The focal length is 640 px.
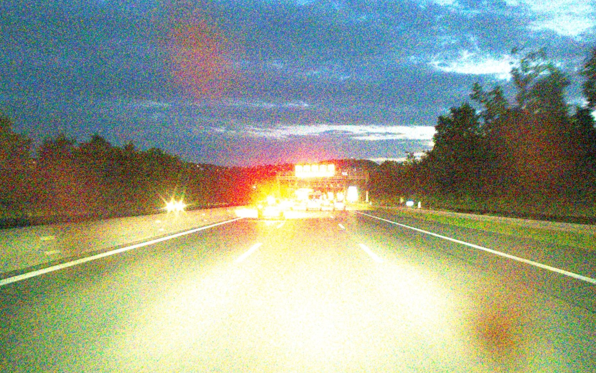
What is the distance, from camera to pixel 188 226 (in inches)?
1187

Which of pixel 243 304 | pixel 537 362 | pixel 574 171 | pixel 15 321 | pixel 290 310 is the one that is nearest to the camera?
pixel 537 362

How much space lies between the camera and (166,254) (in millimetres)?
17050

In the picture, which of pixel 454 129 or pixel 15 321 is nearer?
pixel 15 321

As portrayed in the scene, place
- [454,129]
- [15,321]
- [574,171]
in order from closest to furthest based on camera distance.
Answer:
[15,321]
[574,171]
[454,129]

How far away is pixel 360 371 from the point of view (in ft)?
18.7

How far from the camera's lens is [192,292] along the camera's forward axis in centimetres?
1025

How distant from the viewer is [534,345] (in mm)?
6624

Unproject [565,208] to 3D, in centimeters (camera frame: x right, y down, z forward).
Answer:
(1533, 120, 3567)

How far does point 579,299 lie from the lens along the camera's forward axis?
988cm

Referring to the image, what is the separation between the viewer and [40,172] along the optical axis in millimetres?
75977

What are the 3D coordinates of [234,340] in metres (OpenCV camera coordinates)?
(-0.68, 1.58, 6.87)

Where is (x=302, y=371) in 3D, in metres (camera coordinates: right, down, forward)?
(0.04, 1.60, 5.76)

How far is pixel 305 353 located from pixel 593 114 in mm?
41907

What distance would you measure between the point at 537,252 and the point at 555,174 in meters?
20.7

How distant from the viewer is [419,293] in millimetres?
10248

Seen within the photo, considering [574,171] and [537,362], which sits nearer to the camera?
[537,362]

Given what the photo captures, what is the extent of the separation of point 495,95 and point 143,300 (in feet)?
171

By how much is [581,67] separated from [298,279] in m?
33.0

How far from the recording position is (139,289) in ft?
34.7

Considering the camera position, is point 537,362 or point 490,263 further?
point 490,263

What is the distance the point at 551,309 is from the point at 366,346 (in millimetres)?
3674

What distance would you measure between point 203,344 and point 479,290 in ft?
19.1
